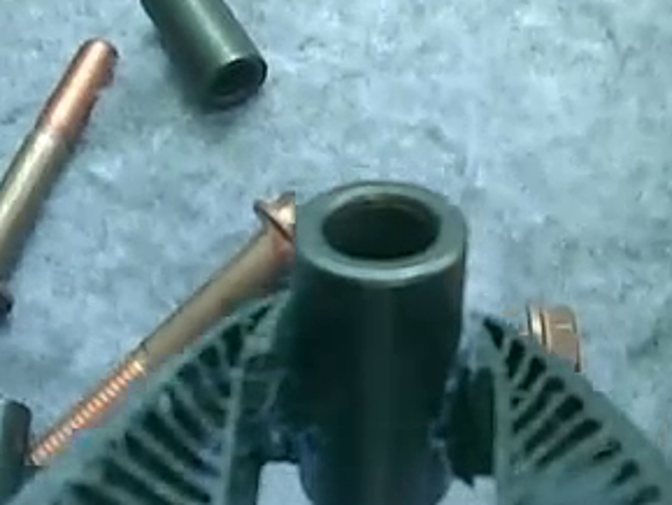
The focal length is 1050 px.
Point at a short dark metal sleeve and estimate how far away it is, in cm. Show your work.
Location: (217, 61)
Opposite edges: (170, 56), (233, 14)
Size in the image = √((233 - 170)² + (56 - 14)²) = 76 px
True size ≈ 1.8 cm
Distance = focal length × true size / size in the image = 1050 × 1.8 / 76 = 24.9 cm
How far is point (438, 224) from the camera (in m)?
0.11
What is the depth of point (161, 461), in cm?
9.5
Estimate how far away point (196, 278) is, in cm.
23.1
